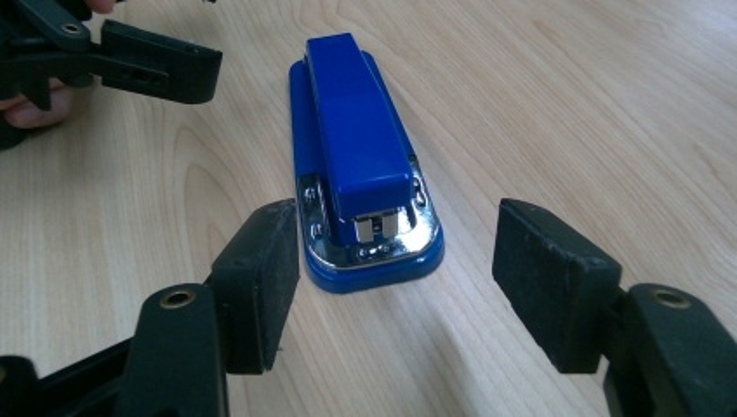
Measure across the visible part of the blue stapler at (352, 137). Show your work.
Real size ≈ 11.3 cm
Edge pixels: (332, 37), (382, 284)
Size in pixels = √((382 − 332)² + (284 − 37)²) = 252 px
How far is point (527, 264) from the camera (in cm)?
8.5
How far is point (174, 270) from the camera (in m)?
0.162
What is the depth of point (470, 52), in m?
0.227
